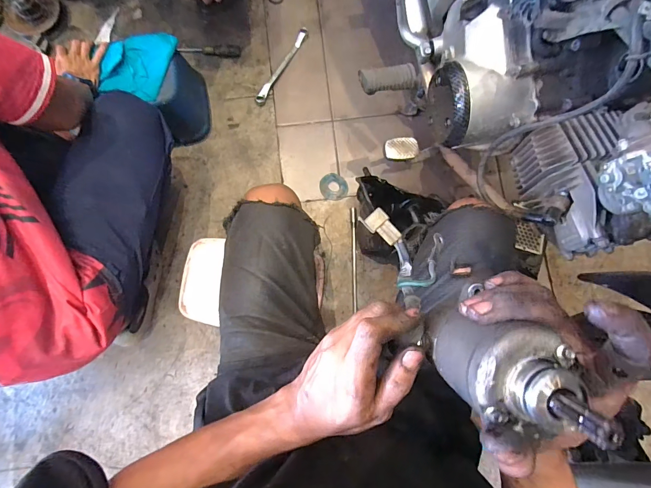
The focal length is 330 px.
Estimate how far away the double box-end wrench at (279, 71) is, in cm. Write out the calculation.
Edges: (306, 28), (257, 104)
Real span parallel to the image plane ~ 23.8 cm
Span in pixels = sqrt((306 - 257)**2 + (104 - 28)**2) = 90 px
Distance = focal length * real span / span in pixels = 330 * 23.8 / 90 = 87.3 cm
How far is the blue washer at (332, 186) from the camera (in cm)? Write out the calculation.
Edges: (319, 187), (348, 187)
Real span parallel to the image plane ~ 7.3 cm
Span in pixels = 348 - 319 = 29 px
Distance = focal length * real span / span in pixels = 330 * 7.3 / 29 = 83.1 cm
